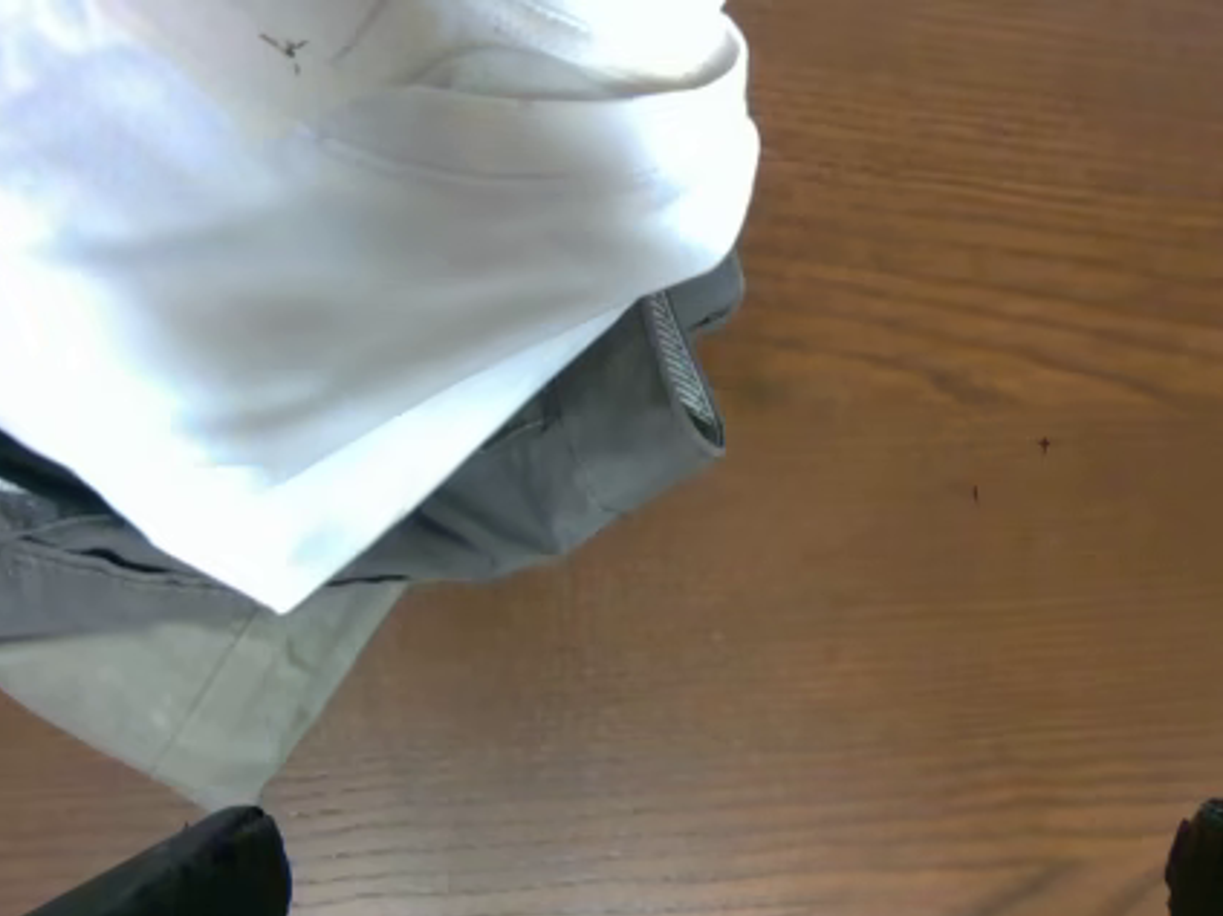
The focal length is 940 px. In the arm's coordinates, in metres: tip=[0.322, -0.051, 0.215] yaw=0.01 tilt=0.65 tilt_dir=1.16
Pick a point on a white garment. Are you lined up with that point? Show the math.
White garment: pixel (241, 232)
Spot straight below the gripper: (523, 708)
Offset right in the image ≈ -0.070 m
Offset up in the image ≈ 0.103 m
Image right, in the arm's axes = (cos(yaw), sin(yaw)) = (cos(0.01), sin(0.01)) = (1.000, 0.010)
Image up, in the arm's axes = (-sin(yaw), cos(yaw)) = (-0.010, 1.000)
Move = offset right × image right + offset up × image up = -0.070 × (1.000, 0.010) + 0.103 × (-0.010, 1.000) = (-0.071, 0.102) m
Goal = tip + move = (0.322, -0.051) + (-0.071, 0.102) = (0.251, 0.051) m
Length of the move = √((-0.071)² + 0.102²) = 0.124 m
Lined up (within 0.02 m)? 0.124 ≥ 0.02, so no
